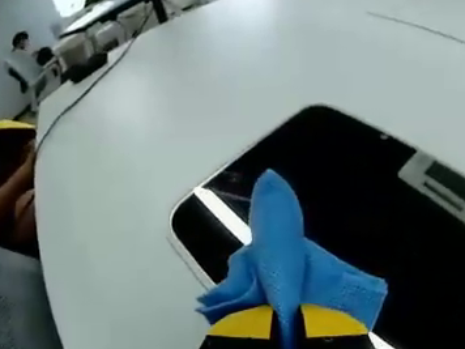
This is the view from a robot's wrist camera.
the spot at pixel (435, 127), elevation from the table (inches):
0.0
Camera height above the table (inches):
5.6
